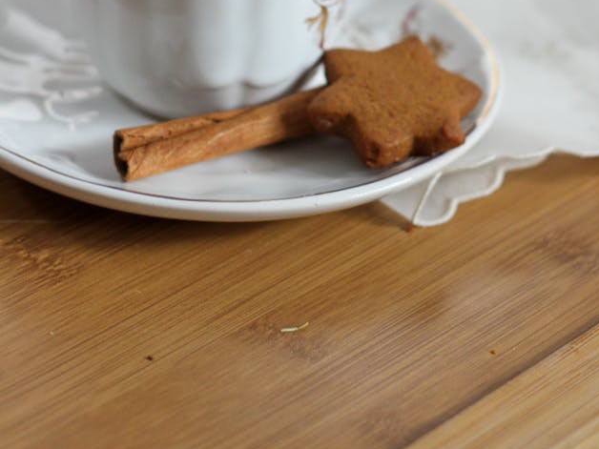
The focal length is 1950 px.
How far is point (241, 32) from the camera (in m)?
0.525
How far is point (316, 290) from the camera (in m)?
0.503
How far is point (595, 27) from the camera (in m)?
0.633
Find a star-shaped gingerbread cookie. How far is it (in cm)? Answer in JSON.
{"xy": [391, 103], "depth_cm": 52.4}
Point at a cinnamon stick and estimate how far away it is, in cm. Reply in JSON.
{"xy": [208, 135], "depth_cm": 52.0}
